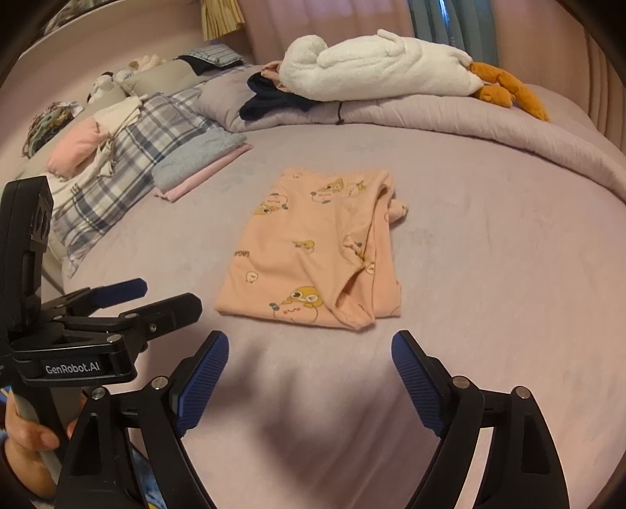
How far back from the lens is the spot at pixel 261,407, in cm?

17.3 cm

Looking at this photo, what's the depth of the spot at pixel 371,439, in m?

0.140 m

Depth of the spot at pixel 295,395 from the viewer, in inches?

6.9 in

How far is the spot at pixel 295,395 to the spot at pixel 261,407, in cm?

3.1 cm

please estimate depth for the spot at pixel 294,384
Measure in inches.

7.2 in

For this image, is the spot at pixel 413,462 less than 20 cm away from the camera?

Yes

